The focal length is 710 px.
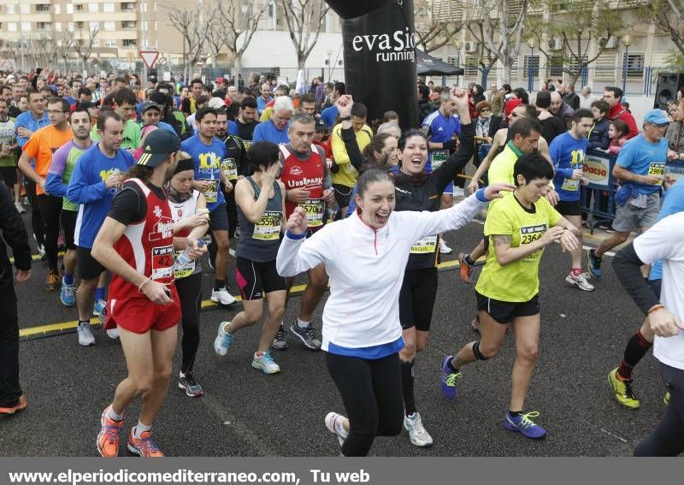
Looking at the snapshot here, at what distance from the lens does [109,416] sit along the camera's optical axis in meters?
4.23

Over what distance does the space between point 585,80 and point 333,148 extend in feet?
94.4

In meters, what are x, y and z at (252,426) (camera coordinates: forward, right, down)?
(4.75, -0.60, 1.23)

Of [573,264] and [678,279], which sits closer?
[678,279]

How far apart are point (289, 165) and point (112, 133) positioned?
151cm

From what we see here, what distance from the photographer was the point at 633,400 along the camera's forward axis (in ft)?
16.6

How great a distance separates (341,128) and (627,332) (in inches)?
139

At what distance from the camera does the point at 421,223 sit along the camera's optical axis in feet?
12.9

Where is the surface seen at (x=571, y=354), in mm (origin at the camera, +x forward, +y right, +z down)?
(6031, 1953, 953)

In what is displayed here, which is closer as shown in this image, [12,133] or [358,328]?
[358,328]

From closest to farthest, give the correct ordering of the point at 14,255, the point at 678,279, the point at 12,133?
the point at 678,279 → the point at 14,255 → the point at 12,133

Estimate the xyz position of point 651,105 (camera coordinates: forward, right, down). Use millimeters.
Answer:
(26375, 11533, -5091)

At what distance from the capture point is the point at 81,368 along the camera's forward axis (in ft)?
18.9

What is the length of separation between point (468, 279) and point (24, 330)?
4657mm

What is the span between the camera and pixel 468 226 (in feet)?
35.5

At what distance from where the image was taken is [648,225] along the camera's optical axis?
759 cm

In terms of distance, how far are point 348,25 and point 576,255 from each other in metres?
3.86

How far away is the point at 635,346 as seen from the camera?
5105 millimetres

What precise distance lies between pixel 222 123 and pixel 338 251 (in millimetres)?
4784

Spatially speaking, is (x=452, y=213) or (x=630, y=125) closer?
(x=452, y=213)

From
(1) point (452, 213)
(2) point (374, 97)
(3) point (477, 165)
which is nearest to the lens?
(1) point (452, 213)

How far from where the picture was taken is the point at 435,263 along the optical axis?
4785mm

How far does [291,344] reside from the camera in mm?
6320
